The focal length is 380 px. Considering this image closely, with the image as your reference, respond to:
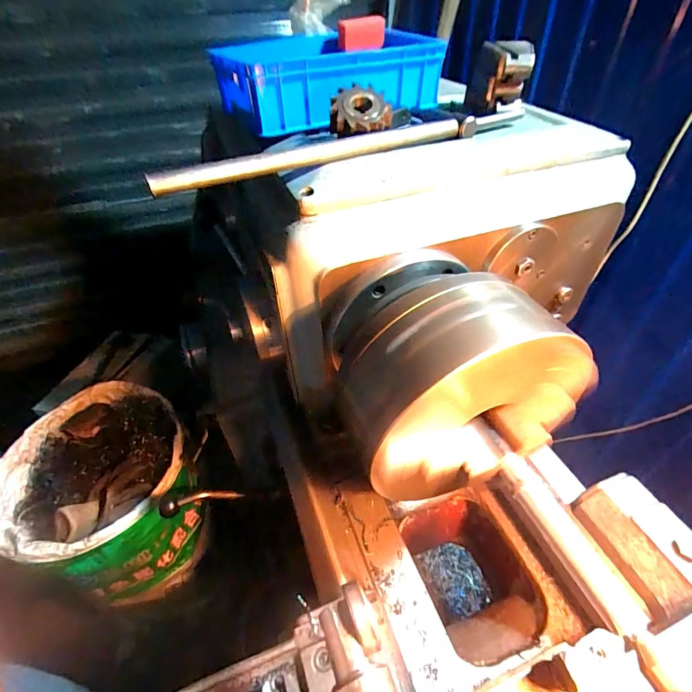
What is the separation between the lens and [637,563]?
445 mm

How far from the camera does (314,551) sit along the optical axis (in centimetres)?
49.2

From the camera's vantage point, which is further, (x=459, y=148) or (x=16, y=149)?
(x=16, y=149)

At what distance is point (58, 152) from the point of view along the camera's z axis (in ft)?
4.713

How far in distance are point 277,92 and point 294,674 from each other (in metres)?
0.662

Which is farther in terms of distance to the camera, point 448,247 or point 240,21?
point 240,21

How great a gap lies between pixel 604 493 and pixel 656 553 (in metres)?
0.074

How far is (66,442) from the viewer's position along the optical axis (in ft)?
2.964

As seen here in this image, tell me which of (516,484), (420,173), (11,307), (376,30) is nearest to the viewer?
(516,484)

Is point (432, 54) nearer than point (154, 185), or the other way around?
point (154, 185)

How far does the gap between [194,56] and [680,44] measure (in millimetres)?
1277

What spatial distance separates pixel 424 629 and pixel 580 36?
1214 millimetres

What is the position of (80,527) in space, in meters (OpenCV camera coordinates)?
(-0.534, 0.365, 0.766)

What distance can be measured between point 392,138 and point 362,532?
49.0 centimetres

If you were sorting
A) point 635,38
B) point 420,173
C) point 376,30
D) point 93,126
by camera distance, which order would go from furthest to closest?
1. point 93,126
2. point 635,38
3. point 376,30
4. point 420,173

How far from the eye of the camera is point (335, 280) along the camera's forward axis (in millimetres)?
420

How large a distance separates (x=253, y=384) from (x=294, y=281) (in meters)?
0.332

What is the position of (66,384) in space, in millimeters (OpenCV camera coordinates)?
(-900, 123, 1226)

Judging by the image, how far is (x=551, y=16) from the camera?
85.7cm

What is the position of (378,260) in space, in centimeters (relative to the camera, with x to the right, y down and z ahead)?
(3.6, -9.4, 42.0)

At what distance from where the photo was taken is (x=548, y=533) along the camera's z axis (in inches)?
12.15

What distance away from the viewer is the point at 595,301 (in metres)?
1.044

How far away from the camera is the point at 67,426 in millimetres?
936
